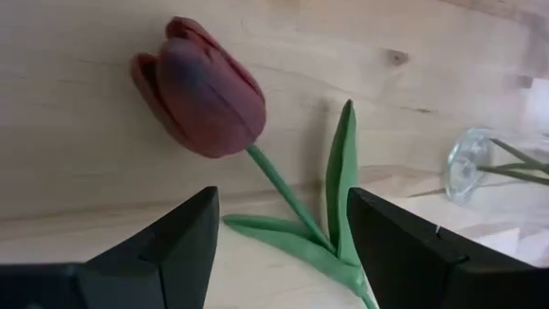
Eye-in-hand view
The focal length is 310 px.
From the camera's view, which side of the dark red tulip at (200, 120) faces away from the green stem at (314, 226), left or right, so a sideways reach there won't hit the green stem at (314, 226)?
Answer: left
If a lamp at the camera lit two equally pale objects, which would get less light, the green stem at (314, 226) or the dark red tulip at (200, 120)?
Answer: the green stem
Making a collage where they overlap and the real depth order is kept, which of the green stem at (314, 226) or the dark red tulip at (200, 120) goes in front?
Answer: the dark red tulip
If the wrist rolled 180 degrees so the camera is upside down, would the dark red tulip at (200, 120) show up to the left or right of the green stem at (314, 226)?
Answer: right
